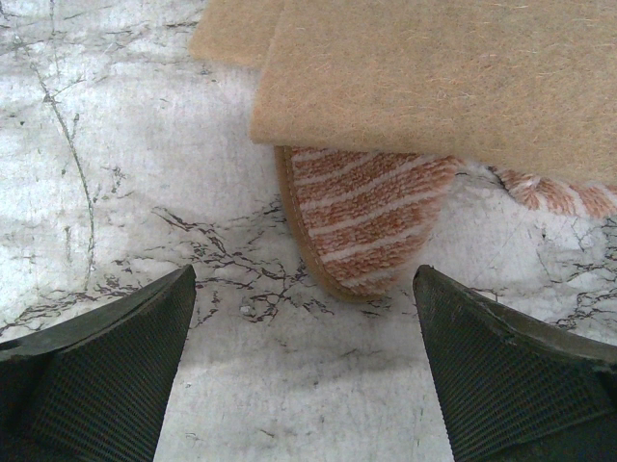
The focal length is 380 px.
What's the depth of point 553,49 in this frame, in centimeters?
approx. 14.7 centimeters
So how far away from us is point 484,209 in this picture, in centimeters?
approx. 19.7 centimeters
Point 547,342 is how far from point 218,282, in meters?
approx. 0.136 meters
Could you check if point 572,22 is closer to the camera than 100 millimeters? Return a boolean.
false
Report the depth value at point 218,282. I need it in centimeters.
approx. 17.7 centimeters
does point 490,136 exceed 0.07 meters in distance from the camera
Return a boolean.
true
